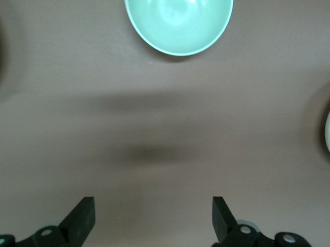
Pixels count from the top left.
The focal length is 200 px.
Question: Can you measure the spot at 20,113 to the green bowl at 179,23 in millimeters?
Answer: I'd say 272 mm.

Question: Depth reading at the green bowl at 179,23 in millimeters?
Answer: Estimated at 288 mm.

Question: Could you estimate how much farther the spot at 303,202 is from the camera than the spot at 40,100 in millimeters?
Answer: The gap is 118 mm.

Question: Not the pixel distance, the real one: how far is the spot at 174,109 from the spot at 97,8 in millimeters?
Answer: Straight line: 184 mm.

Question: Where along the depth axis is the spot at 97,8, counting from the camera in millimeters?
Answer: Approximately 279 mm.

